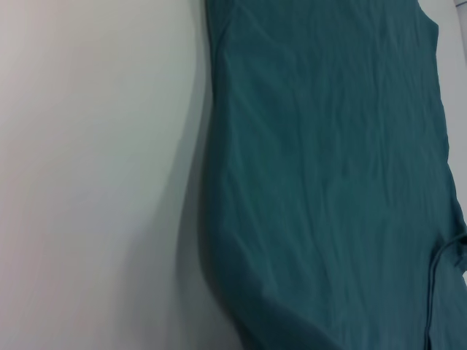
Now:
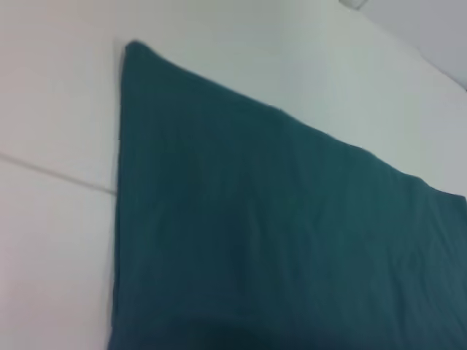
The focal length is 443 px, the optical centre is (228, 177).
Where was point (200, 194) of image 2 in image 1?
out of view
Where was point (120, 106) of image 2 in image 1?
out of view
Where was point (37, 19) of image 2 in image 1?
out of view
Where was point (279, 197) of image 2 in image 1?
out of view
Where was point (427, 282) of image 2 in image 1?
[412, 115]
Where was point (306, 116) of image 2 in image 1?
out of view
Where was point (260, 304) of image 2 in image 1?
[315, 49]
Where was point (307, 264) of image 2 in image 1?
[346, 45]
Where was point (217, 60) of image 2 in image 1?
out of view
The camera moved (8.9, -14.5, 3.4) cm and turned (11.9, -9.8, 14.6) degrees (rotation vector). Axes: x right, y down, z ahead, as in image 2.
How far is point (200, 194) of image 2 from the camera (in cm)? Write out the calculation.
In image 1: out of view, so can't triangulate
Depth ≈ 34.9 cm
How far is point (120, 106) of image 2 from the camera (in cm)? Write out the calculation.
In image 1: out of view, so can't triangulate
Depth ≈ 35.1 cm
